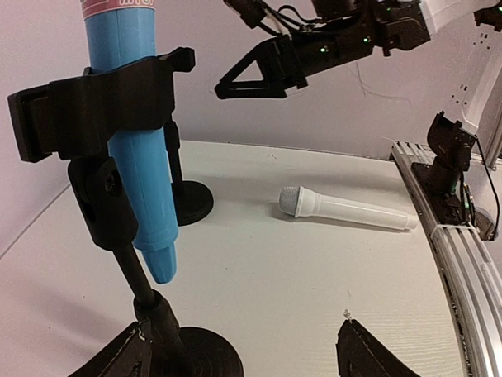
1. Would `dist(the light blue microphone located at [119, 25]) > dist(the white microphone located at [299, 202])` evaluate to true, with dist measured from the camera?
no
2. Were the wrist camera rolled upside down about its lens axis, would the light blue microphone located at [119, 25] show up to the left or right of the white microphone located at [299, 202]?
right
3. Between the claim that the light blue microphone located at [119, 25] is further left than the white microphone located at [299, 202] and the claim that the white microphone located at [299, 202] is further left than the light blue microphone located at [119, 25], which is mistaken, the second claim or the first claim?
the second claim
